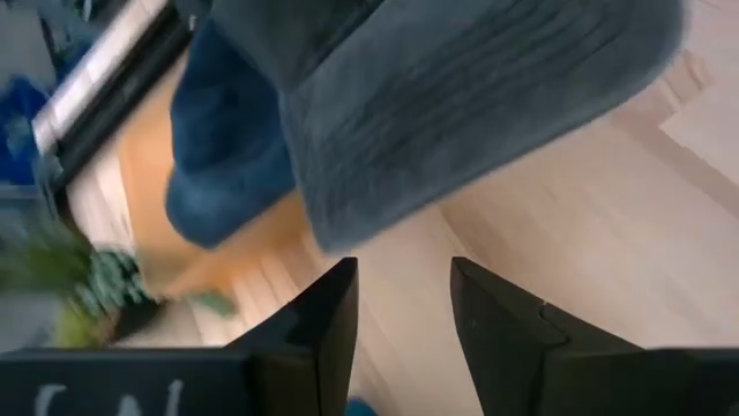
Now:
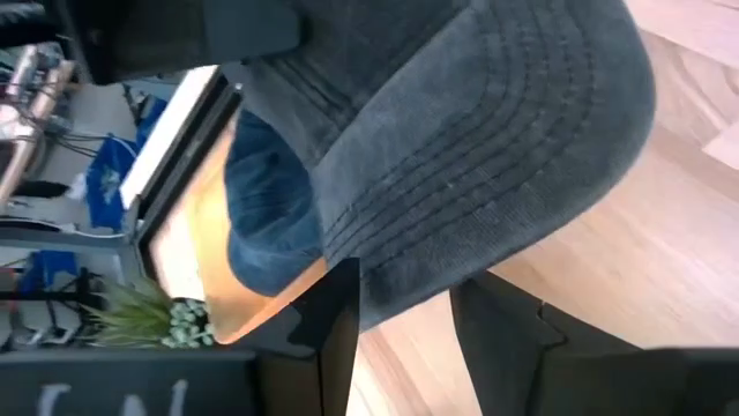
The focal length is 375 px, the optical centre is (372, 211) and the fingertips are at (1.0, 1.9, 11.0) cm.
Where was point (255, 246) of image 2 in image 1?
[203, 185]
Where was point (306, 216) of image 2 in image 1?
[269, 150]
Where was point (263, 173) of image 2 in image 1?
[217, 109]
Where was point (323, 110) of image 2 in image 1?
[331, 6]
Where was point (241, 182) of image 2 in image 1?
[191, 115]
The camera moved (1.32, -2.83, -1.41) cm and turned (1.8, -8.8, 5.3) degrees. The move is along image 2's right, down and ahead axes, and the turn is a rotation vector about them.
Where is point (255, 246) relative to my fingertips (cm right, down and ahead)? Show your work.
Same point in image 1: (203, 185)
Lens distortion: small
With the camera's turn undone = (203, 185) rotated by (-1.8, 8.8, -5.3) degrees = (267, 210)
Disparity in y = 210 - 246 = -36 px
Pixels from centre = 210 - 211 = -1 px
Depth = (focal length * move down - pixels from centre * move ahead) / disparity = (375 * (-2.83) - (-1) * (-1.41)) / (-36) = (-1061.25 - 1.41) / (-36) = -1062.66 / (-36) = 29.5 cm
Right of the camera = (x - centre x) * depth / focal length = (255 - 372) * 29.5 / 375 = -9.2 cm
Down from the camera = (y - centre y) * depth / focal length = (246 - 211) * 29.5 / 375 = 2.8 cm
From the fingertips = (right, down, depth) - fingertips = (-9.2, 2.8, 29.5) - (1.0, 1.9, 11.0) = (-10.2, 0.9, 18.5) cm
Between the fingers? no
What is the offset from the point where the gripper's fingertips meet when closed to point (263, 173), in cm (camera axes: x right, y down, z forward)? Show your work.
Same point in image 1: (217, 109)
Lens distortion: small
With the camera's turn undone = (217, 109) rotated by (-1.8, 8.8, -5.3) degrees = (274, 138)
Disparity in y = 138 - 173 = -35 px
Pixels from centre = 138 - 211 = -73 px
Depth = (focal length * move down - pixels from centre * move ahead) / disparity = (375 * (-2.83) - (-73) * (-1.41)) / (-35) = (-1061.25 - 102.93) / (-35) = -1164.18 / (-35) = 33.3 cm
Right of the camera = (x - centre x) * depth / focal length = (263 - 372) * 33.3 / 375 = -9.7 cm
Down from the camera = (y - centre y) * depth / focal length = (173 - 211) * 33.3 / 375 = -3.4 cm
From the fingertips = (right, down, depth) - fingertips = (-9.7, -3.4, 33.3) - (1.0, 1.9, 11.0) = (-10.7, -5.3, 22.3) cm
Between the fingers? no
